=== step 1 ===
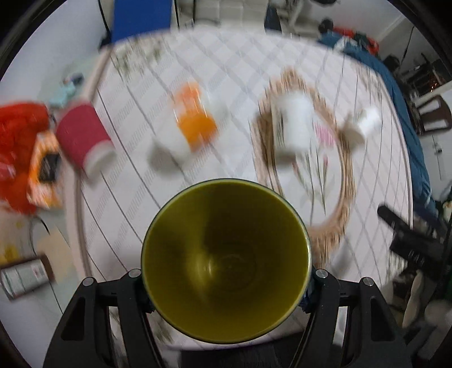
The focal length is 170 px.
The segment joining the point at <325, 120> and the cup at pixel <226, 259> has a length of 31 cm.
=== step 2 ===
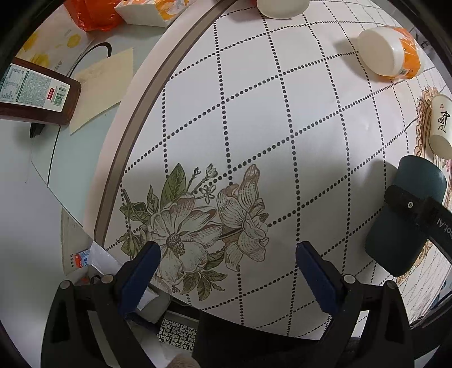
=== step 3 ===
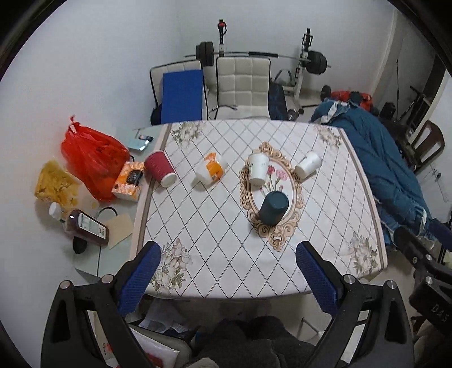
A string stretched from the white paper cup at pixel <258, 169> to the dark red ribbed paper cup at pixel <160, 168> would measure 31 cm.
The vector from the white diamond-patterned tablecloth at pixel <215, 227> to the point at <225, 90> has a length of 109 cm.
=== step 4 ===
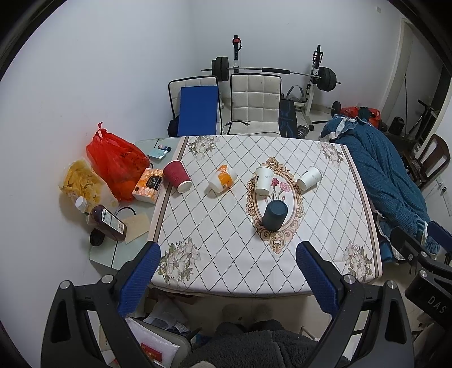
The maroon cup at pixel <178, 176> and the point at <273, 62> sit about 208 cm from each other.
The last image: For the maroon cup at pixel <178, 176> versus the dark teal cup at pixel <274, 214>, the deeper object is the maroon cup.
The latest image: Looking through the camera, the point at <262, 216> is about 58 cm away.
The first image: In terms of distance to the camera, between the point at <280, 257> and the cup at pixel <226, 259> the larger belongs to the cup at pixel <226, 259>.
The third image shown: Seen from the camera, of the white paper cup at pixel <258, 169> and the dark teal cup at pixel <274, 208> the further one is the white paper cup.
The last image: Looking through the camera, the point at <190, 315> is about 96 cm away.
